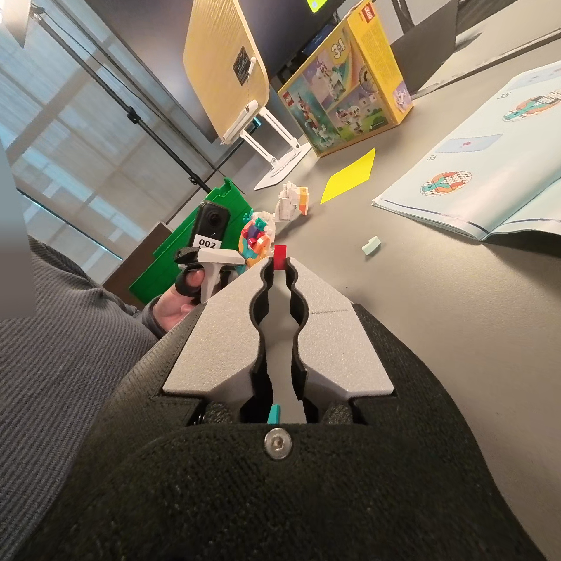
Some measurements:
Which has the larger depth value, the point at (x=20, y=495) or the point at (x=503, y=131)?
The point at (x=503, y=131)
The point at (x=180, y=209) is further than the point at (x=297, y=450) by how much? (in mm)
Roughly 2770 millimetres
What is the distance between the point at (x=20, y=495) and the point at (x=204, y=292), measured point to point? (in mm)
Roughly 175 millimetres
